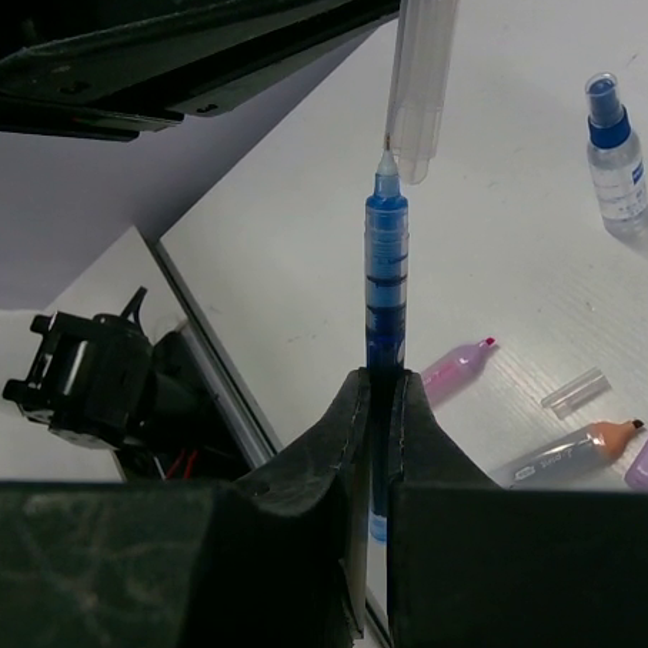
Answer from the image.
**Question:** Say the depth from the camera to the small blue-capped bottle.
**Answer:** I'd say 33.2 centimeters.

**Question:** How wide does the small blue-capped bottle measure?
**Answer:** Roughly 3.0 centimeters.

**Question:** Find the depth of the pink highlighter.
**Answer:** Close to 40.3 centimeters.

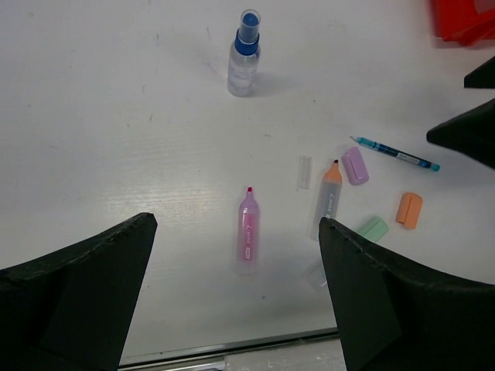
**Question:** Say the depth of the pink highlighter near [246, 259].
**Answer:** I'd say 34.9 centimeters.

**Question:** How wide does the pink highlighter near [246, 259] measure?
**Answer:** Roughly 2.3 centimeters.

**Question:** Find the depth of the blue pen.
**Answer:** Close to 38.6 centimeters.

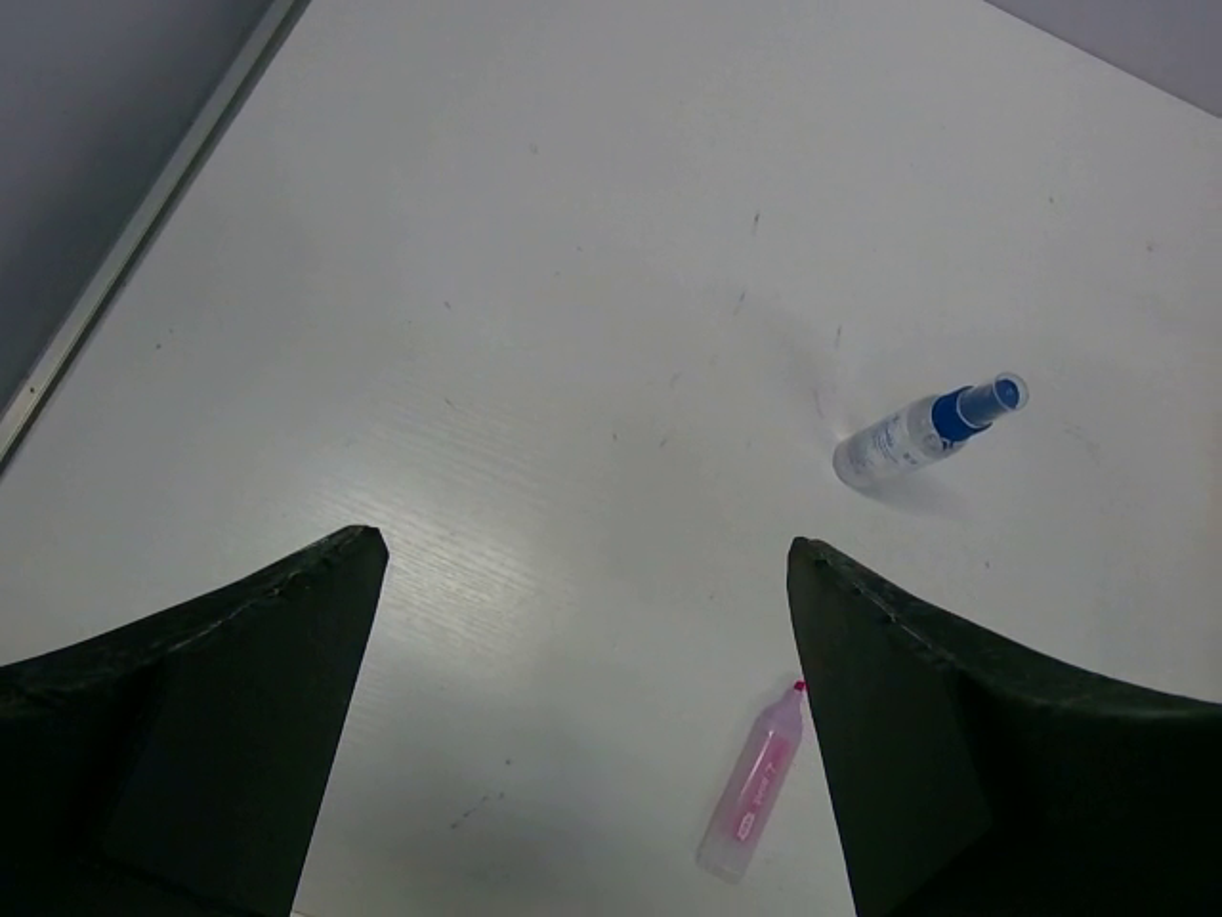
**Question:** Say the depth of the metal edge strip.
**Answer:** I'd say 38.9 centimeters.

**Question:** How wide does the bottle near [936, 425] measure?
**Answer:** Roughly 2.9 centimeters.

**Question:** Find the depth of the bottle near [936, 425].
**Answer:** Close to 34.6 centimeters.

